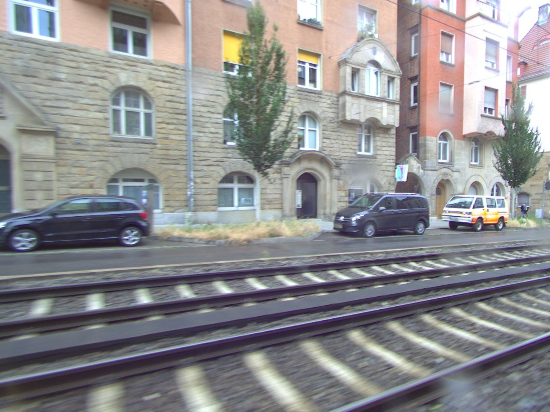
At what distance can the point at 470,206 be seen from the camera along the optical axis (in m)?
17.8

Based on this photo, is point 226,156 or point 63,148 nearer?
point 63,148

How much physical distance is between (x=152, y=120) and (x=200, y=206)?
13.4 ft

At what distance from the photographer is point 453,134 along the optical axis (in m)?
24.1

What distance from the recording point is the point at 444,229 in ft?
54.9

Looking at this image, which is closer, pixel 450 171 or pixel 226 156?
pixel 226 156

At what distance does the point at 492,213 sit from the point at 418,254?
13024mm

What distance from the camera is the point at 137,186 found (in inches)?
593

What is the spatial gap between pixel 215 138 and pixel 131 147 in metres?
3.61

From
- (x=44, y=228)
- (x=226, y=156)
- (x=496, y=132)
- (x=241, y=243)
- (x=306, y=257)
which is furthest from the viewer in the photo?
(x=496, y=132)

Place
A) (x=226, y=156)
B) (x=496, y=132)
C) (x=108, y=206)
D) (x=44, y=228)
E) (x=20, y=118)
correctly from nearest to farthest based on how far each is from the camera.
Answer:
(x=44, y=228)
(x=108, y=206)
(x=20, y=118)
(x=226, y=156)
(x=496, y=132)

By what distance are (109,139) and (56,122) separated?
70.1 inches

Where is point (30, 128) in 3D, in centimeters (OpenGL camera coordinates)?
(-867, 266, -1267)

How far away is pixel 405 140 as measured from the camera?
24.1 metres

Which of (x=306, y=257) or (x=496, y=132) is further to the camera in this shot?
(x=496, y=132)

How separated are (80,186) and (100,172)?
88 centimetres

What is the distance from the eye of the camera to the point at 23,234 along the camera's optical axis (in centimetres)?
913

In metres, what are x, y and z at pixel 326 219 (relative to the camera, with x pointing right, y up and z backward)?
(2.78, -0.69, -18.23)

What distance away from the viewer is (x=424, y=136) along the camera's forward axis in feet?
74.5

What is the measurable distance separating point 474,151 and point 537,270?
2227 centimetres

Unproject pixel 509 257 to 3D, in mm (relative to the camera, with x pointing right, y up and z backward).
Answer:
(6179, -1299, -8539)

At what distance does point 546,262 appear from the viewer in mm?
7733

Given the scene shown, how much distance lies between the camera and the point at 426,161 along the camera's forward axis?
75.0 feet
